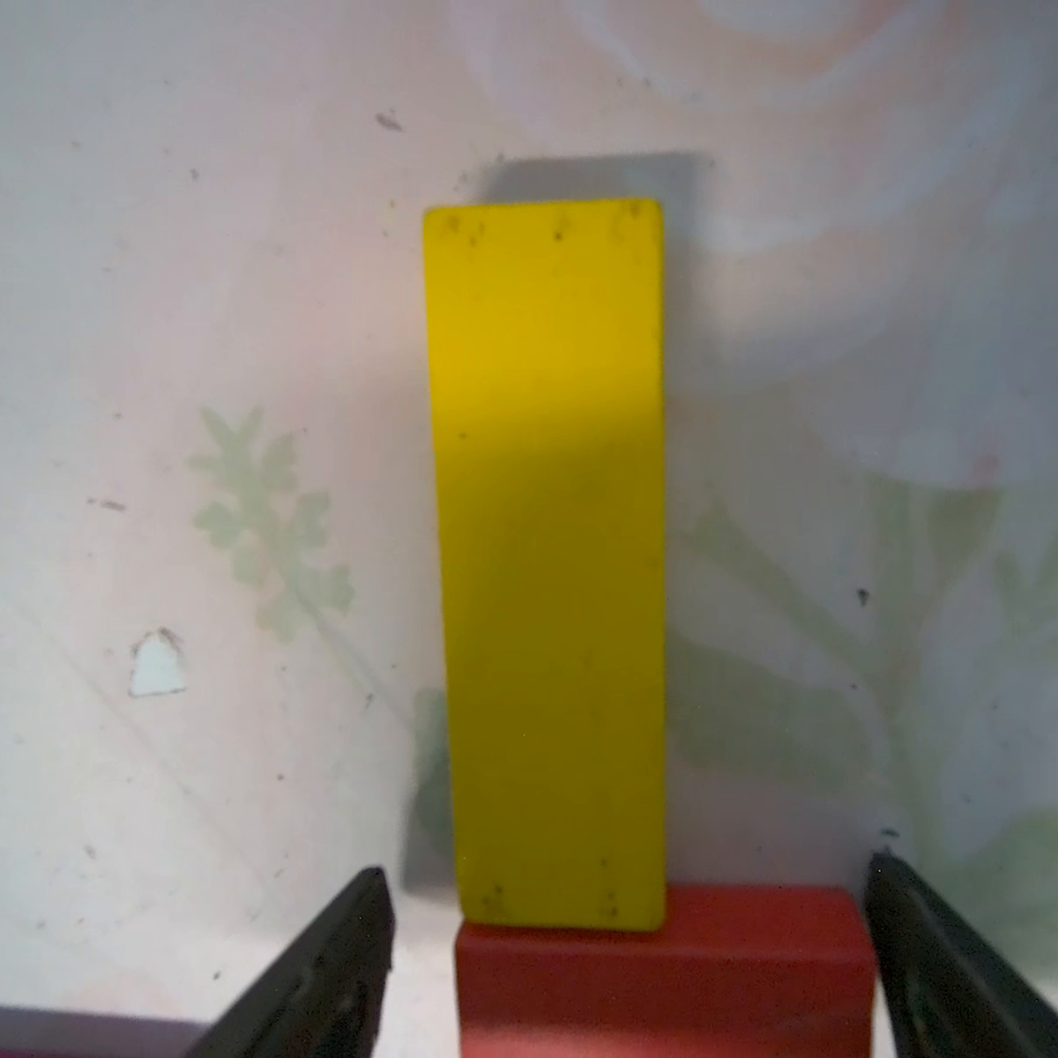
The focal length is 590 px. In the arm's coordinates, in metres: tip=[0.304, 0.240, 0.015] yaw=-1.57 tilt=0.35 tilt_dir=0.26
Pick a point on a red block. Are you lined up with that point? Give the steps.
Red block: at (749, 979)
Going straight down, the gripper lands at: (612, 881)
Offset right in the image ~ 0.020 m
Offset up in the image ~ -0.004 m
Image right, in the arm's axes = (cos(yaw), sin(yaw)) = (cos(-1.57), sin(-1.57)) = (0.001, -1.000)
Image up, in the arm's axes = (-sin(yaw), cos(yaw)) = (1.000, 0.001)
Move = offset right * image right + offset up * image up = 0.020 * (0.001, -1.000) + (-0.004) * (1.000, 0.001) = (-0.004, -0.020) m
Goal = tip + move = (0.304, 0.240) + (-0.004, -0.020) = (0.300, 0.220) m
Distance to move = sqrt((-0.004)**2 + (-0.020)**2) = 0.02040 m
Lined up (within 0.02 m)? 0.02040 >= 0.02, so no
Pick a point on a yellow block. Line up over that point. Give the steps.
Yellow block: at (544, 280)
Going straight down, the gripper lands at: (612, 881)
Offset right in the image ~ -0.008 m
Offset up in the image ~ 0.083 m
Image right, in the arm's axes = (cos(yaw), sin(yaw)) = (cos(-1.57), sin(-1.57)) = (0.001, -1.000)
Image up, in the arm's axes = (-sin(yaw), cos(yaw)) = (1.000, 0.001)
Move = offset right * image right + offset up * image up = -0.008 * (0.001, -1.000) + 0.083 * (1.000, 0.001) = (0.083, 0.008) m
Goal = tip + move = (0.304, 0.240) + (0.083, 0.008) = (0.387, 0.248) m
Distance to move = sqrt(0.083**2 + 0.008**2) = 0.083 m
Lined up already (within 0.02 m)? 0.083 >= 0.02, so no
